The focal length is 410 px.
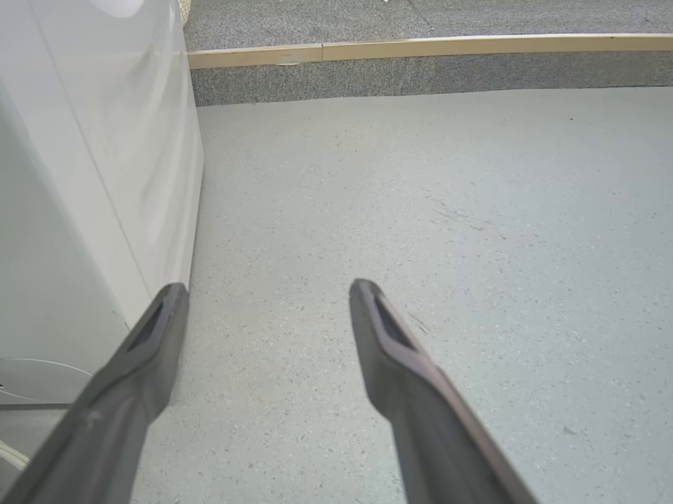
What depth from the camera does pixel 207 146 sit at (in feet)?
2.52

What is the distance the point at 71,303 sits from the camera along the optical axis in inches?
10.48

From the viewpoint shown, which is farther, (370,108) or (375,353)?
(370,108)

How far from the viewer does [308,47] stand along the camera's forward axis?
816 millimetres

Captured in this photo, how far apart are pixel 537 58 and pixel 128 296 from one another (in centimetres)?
97.3

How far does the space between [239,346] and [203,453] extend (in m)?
0.13

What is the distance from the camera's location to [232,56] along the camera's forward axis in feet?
2.56

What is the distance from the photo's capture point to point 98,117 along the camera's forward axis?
25.5 centimetres

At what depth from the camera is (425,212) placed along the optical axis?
70.9 centimetres

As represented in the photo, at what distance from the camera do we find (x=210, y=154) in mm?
754

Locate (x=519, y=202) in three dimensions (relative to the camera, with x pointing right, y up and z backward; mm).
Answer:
(304, 84, -745)

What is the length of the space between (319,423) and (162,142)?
0.35 metres

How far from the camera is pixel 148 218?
368 mm

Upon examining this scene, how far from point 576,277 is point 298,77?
2.042 ft

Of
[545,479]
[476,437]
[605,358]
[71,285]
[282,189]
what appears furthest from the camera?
[282,189]

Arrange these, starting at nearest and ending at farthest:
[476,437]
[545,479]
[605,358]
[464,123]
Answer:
[476,437] → [545,479] → [605,358] → [464,123]

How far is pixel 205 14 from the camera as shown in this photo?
0.85 m

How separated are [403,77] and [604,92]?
1.590ft

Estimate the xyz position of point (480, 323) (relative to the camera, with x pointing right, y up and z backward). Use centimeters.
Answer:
(18.5, -9.3, -57.7)

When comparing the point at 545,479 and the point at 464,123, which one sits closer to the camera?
the point at 545,479

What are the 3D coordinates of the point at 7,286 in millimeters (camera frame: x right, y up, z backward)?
(-218, -24, -241)

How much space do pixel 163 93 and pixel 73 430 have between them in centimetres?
45.1
